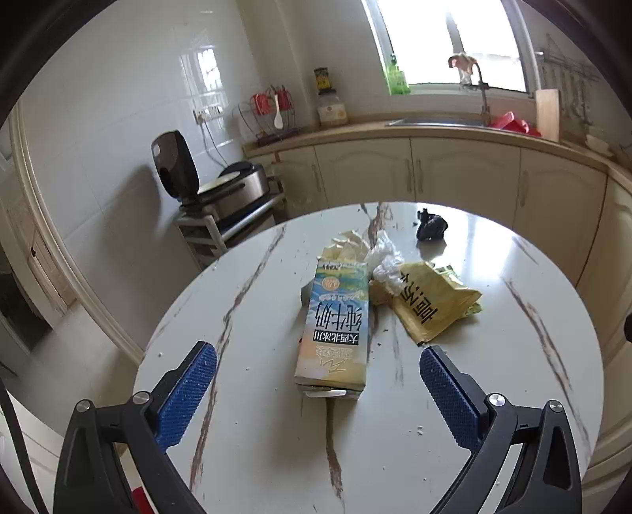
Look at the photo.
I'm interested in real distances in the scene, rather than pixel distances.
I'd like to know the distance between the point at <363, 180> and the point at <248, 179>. About 51.8 centimeters.
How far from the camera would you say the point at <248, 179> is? About 97.7 centimeters.
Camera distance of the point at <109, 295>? About 77.4 centimeters.
